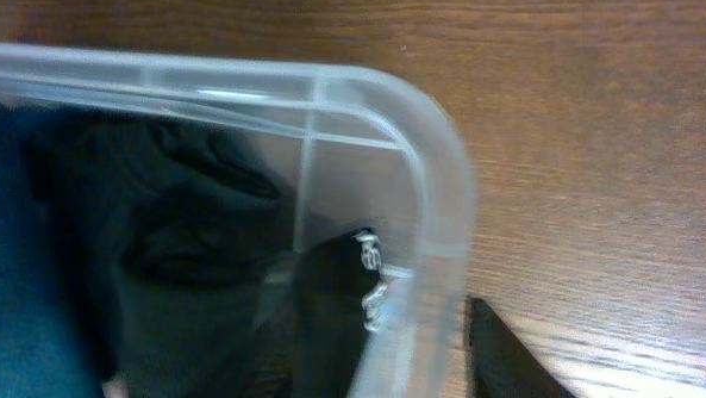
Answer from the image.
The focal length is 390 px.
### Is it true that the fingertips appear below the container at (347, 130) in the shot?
yes

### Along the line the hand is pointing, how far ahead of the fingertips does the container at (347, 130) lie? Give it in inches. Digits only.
5.5

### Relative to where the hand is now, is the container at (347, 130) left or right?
left

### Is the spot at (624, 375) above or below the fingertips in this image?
below

